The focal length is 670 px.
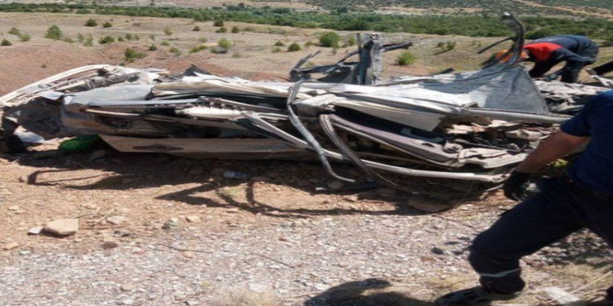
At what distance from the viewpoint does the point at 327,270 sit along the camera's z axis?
4089mm

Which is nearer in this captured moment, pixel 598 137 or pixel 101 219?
pixel 598 137

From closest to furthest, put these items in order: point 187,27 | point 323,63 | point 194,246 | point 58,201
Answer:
point 194,246 < point 58,201 < point 323,63 < point 187,27

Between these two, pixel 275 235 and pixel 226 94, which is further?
pixel 226 94

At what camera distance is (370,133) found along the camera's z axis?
5.30 metres

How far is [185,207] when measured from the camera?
5261mm

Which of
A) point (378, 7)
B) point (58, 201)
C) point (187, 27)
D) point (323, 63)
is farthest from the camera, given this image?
point (378, 7)

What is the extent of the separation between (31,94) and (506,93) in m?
4.84

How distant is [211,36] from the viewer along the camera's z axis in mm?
32902

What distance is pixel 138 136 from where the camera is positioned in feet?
20.1

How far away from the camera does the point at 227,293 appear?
12.5 feet

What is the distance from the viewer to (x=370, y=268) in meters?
4.10

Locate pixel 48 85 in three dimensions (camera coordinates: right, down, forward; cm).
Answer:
(-287, -75, 737)

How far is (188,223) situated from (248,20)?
43.6 m

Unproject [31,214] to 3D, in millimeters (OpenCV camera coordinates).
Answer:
(-2155, 485, 5175)

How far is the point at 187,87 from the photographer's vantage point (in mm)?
5950

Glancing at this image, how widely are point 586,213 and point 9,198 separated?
4.55 metres

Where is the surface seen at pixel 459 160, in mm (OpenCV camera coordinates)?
(1163, 58, 5069)

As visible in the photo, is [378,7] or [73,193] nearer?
[73,193]

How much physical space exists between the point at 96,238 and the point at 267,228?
1.22 m

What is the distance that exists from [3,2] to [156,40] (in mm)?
45453

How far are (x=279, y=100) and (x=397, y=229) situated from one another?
1.70 meters

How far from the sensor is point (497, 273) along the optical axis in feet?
10.5
